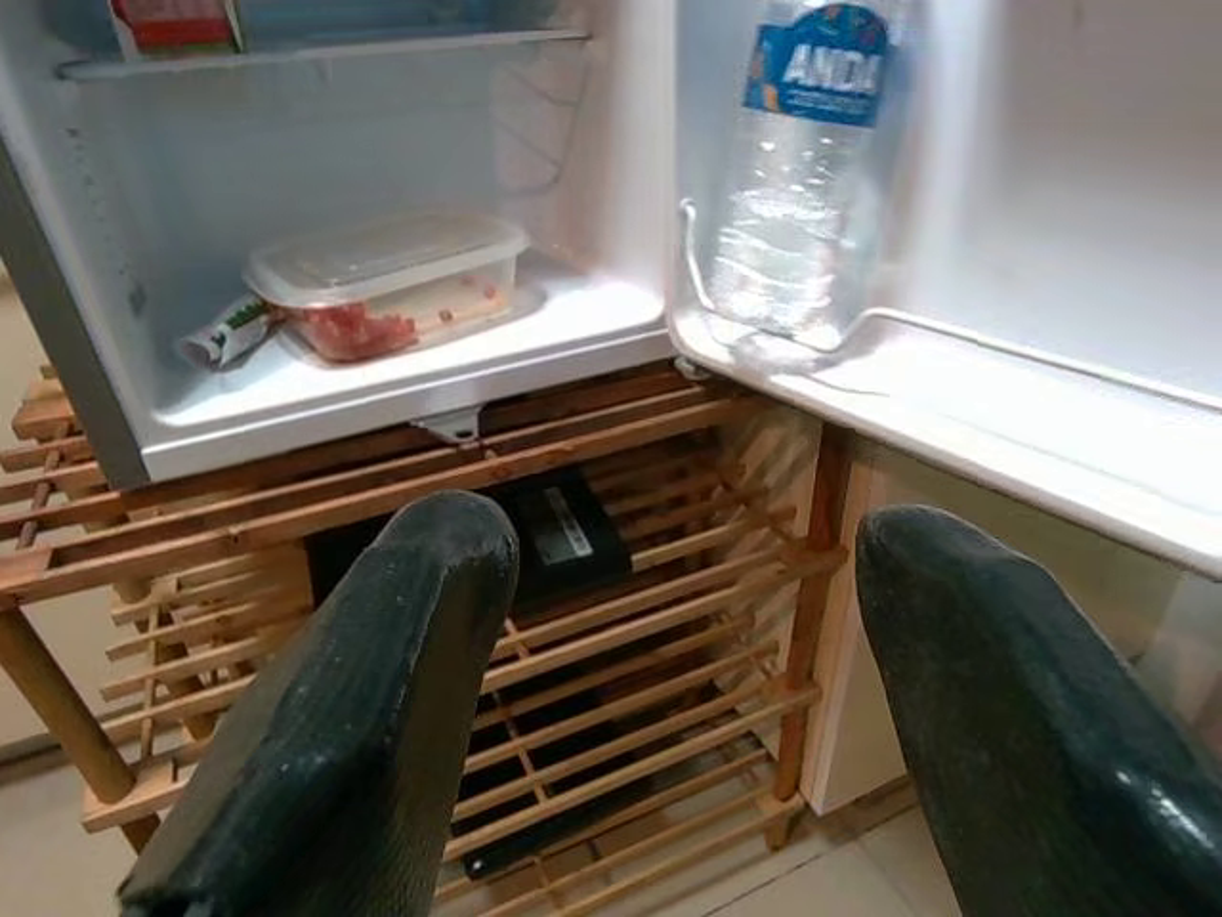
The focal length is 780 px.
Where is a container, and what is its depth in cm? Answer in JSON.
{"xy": [367, 291], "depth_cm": 52.2}
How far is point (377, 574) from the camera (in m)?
0.074
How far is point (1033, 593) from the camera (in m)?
0.071
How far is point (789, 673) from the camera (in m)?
0.813
